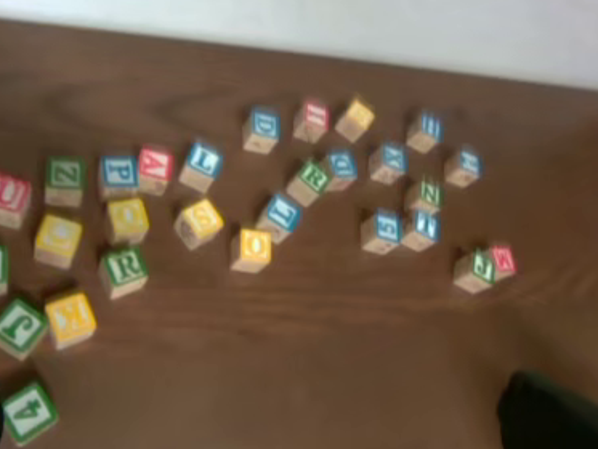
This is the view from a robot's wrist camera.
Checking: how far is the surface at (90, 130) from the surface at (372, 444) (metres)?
Straight line: 0.396 metres.
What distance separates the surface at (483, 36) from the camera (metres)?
The camera is 0.738 metres from the surface at (483, 36).
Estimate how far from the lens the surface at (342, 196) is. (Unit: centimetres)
59.5 centimetres or so.
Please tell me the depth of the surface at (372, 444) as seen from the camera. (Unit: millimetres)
487 millimetres or so.
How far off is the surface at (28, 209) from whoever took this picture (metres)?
Looks like 0.426 metres.
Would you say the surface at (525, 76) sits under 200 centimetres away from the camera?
yes
